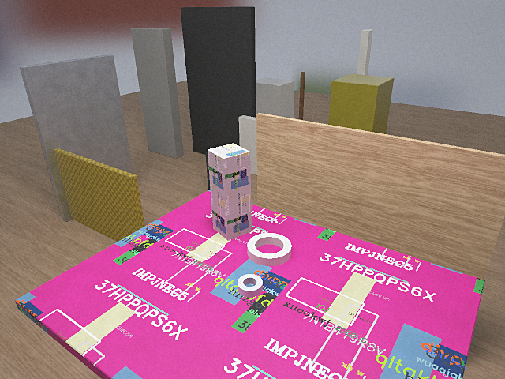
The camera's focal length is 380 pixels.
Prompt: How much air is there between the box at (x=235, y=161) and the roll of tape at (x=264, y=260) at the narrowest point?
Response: 0.05 m

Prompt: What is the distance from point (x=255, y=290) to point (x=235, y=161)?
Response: 0.32 m

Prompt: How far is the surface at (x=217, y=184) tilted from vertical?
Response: 0 degrees

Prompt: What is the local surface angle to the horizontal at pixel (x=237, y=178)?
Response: 90 degrees

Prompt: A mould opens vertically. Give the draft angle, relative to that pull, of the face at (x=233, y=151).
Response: 89 degrees

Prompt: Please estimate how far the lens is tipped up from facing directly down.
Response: 63 degrees

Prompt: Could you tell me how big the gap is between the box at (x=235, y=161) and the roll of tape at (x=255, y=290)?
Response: 0.18 m

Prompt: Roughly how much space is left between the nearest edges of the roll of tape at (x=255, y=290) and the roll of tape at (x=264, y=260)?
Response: 0.06 m

